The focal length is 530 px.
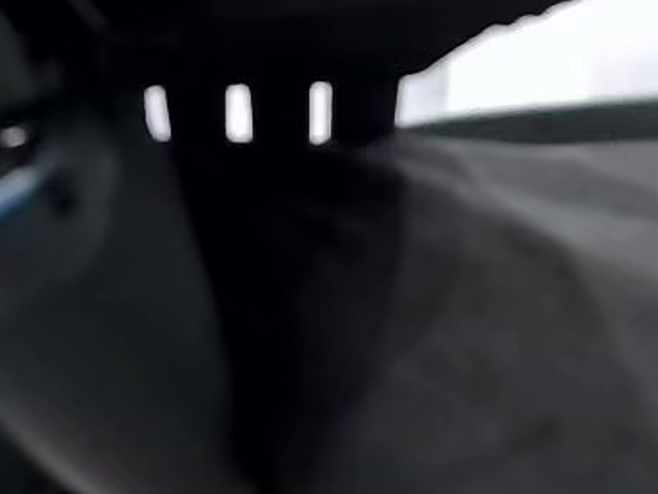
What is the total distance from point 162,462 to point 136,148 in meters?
0.041

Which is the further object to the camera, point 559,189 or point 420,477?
point 559,189

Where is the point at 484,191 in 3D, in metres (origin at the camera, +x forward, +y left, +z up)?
(0.088, -0.025, 0.009)

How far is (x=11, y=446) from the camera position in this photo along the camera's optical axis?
3.16 inches

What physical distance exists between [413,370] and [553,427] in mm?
16

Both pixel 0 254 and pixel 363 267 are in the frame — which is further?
pixel 363 267

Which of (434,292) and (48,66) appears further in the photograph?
(434,292)

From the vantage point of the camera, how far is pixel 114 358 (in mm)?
61

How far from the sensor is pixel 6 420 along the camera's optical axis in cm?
6.3

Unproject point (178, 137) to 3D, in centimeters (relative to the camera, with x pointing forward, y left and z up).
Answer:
(8.8, 2.6, 1.9)

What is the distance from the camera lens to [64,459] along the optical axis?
0.067m

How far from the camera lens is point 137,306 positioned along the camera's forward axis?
0.061 m

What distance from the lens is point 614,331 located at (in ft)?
0.241

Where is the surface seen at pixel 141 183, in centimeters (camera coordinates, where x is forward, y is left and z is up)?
(5.9, 2.1, 0.7)

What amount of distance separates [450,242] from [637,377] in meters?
0.027

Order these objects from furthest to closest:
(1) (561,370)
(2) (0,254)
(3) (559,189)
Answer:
(3) (559,189) → (1) (561,370) → (2) (0,254)

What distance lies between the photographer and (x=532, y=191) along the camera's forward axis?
9.5cm

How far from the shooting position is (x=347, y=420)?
67 mm

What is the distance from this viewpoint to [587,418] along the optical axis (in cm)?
6.8

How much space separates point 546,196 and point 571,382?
0.036 metres

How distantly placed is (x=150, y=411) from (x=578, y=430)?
5.0cm

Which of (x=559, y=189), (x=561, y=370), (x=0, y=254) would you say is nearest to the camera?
(x=0, y=254)
